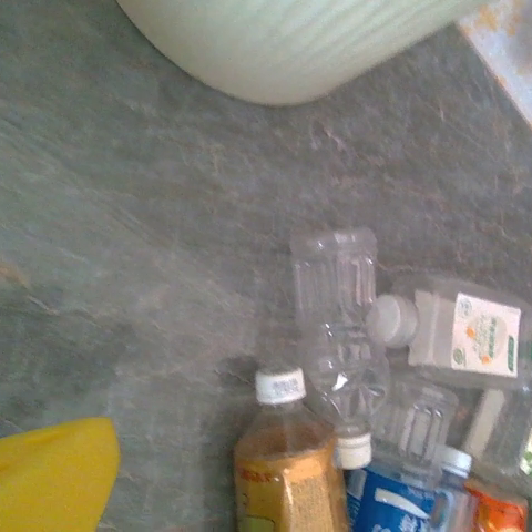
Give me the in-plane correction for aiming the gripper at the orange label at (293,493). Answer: 0.8 in to the left / 5.8 in down
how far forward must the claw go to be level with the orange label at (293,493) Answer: approx. 3.7 in
